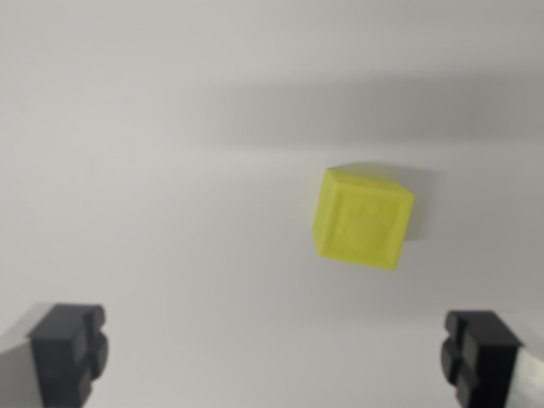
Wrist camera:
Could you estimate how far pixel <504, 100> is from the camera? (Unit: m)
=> 0.321
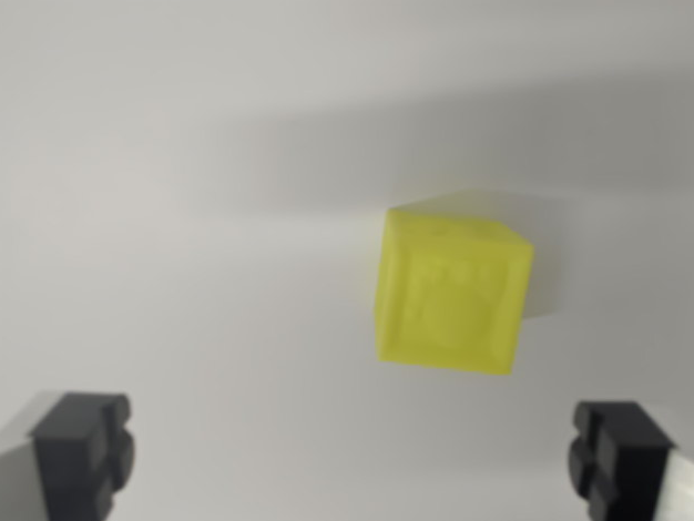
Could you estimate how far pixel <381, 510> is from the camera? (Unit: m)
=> 0.308
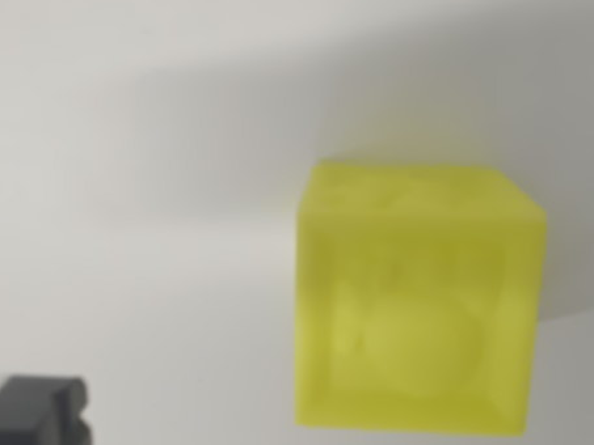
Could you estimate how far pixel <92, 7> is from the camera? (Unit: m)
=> 0.186
